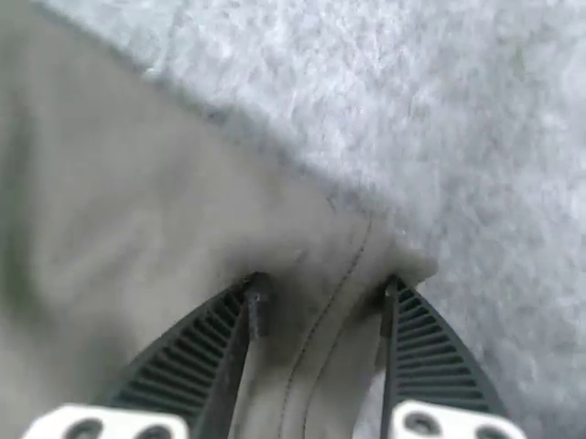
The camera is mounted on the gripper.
1. If I'm looking through this camera, how far away is the surface at (93,69)?
[A] 29 mm [B] 245 mm [C] 120 mm [D] 59 mm
C
2. Which is farther from the spot the photo was taken from, the surface at (418,336) or the surface at (379,390)?
[A] the surface at (379,390) [B] the surface at (418,336)
A
3. Using depth, how far is the surface at (379,390) from the surface at (93,69)?
[A] 14 mm [B] 63 mm [C] 29 mm [D] 137 mm
D
4. What is the Euclidean distance between the surface at (15,202) and the surface at (418,336)?
[A] 120 mm [B] 1026 mm [C] 501 mm [D] 245 mm
A
5. Estimate the distance from the camera to the surface at (15,202).
[A] 72 mm [B] 205 mm [C] 121 mm
C
6. What's the depth of the surface at (549,343) in this frame?
[A] 347 mm [B] 160 mm [C] 73 mm [D] 34 mm
B
7. How far away does the surface at (515,226) sit from the point where this was shot?
[A] 78 mm [B] 152 mm
B
